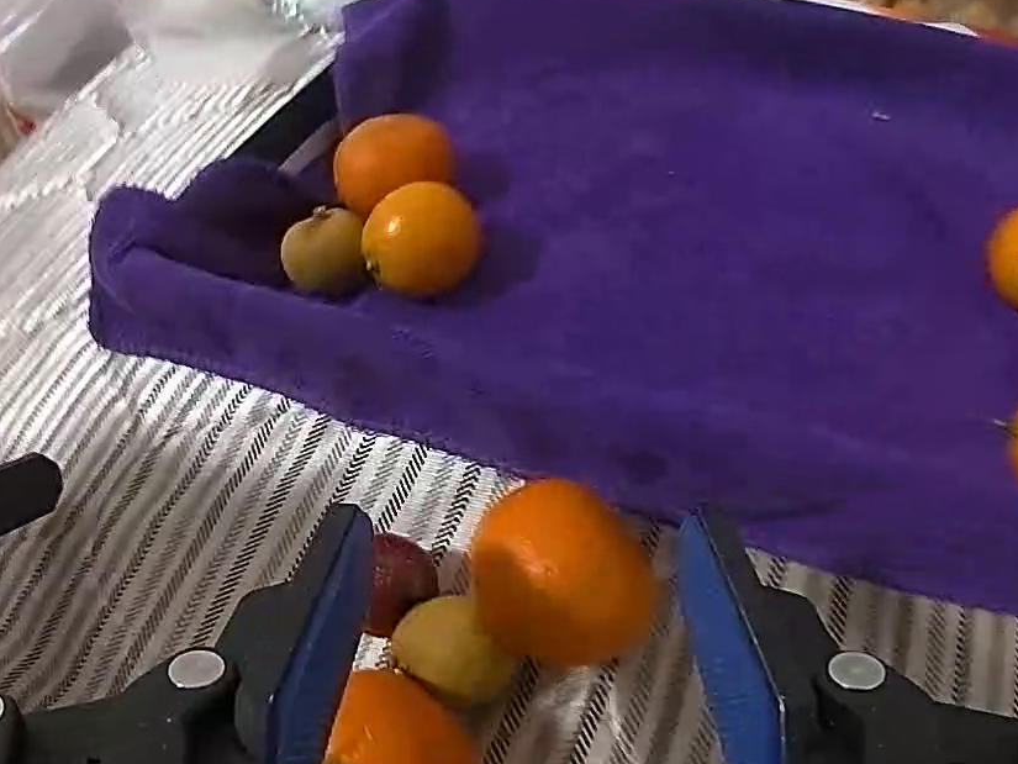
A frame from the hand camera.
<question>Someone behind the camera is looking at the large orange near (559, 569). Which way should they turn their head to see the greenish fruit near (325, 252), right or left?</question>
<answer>left</answer>
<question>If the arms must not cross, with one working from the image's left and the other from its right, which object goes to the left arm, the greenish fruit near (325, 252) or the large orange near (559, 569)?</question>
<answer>the greenish fruit</answer>
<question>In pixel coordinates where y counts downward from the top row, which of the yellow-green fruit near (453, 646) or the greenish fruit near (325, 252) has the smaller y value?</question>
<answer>the greenish fruit</answer>
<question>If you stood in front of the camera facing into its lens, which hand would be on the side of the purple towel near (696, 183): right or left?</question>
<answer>left</answer>
